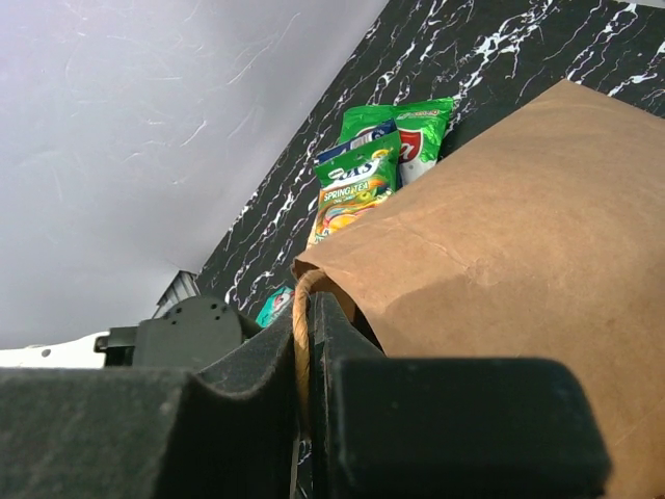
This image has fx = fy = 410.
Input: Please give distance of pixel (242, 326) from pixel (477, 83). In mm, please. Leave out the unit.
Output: 485
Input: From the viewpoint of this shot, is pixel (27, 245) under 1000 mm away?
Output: yes
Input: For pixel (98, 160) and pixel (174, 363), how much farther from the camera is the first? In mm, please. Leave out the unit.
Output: 412
